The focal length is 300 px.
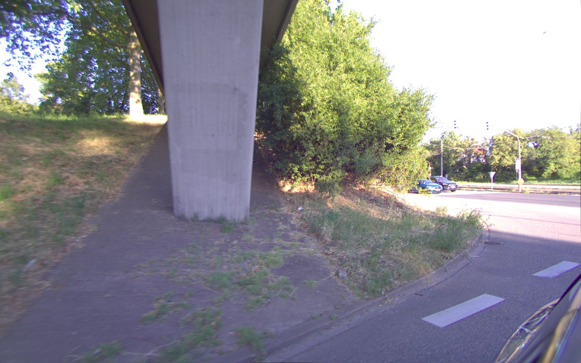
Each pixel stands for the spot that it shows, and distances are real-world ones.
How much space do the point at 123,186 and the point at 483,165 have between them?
81100mm

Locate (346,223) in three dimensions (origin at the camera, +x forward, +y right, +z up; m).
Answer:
(6.64, 1.32, -0.96)

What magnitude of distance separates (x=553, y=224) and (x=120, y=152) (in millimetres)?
13224

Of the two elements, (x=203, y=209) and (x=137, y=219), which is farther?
(x=203, y=209)

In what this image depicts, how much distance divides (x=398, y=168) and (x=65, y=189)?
1247 centimetres

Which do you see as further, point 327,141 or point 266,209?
point 327,141

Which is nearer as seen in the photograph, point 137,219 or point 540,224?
point 137,219

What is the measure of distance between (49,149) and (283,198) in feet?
18.2

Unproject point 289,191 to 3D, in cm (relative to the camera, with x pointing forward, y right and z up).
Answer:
(864, 9, -37)

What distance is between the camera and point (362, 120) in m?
8.96

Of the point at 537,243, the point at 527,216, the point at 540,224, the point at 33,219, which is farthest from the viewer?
the point at 527,216

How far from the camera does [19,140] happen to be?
665 centimetres

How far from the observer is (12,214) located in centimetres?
457

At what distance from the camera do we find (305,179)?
28.5 ft

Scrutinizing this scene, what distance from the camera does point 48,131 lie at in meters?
8.22

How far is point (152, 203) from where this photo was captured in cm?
599

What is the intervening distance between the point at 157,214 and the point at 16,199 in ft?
7.15

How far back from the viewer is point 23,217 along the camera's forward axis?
4614mm

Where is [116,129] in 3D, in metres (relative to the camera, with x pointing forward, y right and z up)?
(10.48, -5.94, 1.63)

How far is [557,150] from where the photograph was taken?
195 ft

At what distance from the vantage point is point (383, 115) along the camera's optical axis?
9230 mm

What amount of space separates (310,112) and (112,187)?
5.01 metres

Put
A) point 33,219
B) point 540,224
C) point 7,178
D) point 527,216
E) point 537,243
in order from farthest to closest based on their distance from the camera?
point 527,216 > point 540,224 > point 537,243 > point 7,178 > point 33,219
